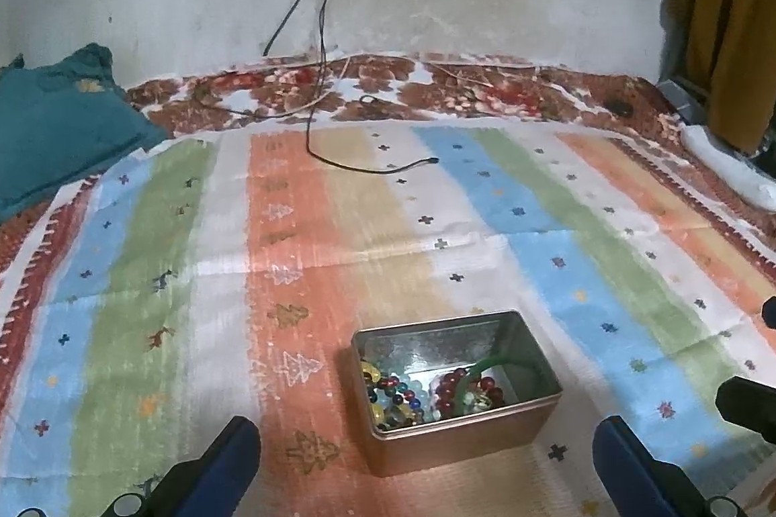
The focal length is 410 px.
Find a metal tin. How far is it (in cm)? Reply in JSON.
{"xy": [420, 350], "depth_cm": 33.9}
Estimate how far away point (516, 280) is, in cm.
46.8
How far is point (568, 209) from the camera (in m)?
0.61
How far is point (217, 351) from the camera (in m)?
0.34
